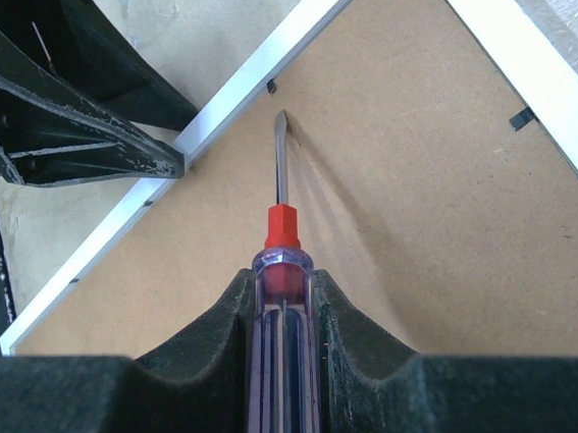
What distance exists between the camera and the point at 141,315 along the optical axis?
0.870ft

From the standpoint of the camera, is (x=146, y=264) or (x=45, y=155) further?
(x=146, y=264)

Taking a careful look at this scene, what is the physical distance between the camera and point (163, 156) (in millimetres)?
218

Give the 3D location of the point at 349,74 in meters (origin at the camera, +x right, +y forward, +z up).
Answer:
(0.025, 0.188, 0.059)

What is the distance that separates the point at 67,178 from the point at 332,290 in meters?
0.168

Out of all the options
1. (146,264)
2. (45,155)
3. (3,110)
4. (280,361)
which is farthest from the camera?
(146,264)

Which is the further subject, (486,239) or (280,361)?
(486,239)

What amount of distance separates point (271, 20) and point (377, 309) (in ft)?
0.495

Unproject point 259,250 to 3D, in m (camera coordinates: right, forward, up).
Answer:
(-0.014, 0.211, -0.016)

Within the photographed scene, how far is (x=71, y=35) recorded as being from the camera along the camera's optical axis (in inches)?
8.32

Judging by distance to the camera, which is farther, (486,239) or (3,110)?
(3,110)

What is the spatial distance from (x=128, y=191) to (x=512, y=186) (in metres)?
0.232

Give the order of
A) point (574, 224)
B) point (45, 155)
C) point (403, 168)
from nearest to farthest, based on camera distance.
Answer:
point (574, 224) → point (403, 168) → point (45, 155)

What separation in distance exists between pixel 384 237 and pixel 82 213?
0.248m

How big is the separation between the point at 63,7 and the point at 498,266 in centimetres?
21.1

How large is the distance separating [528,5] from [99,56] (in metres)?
0.187

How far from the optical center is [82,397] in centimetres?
3.2

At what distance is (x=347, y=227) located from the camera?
18.4 centimetres

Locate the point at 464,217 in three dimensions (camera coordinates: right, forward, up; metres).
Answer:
(0.062, 0.156, 0.000)

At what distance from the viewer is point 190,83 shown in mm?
260

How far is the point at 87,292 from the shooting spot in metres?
0.304

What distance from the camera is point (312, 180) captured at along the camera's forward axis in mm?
195

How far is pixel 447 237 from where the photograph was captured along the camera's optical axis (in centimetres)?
15.9
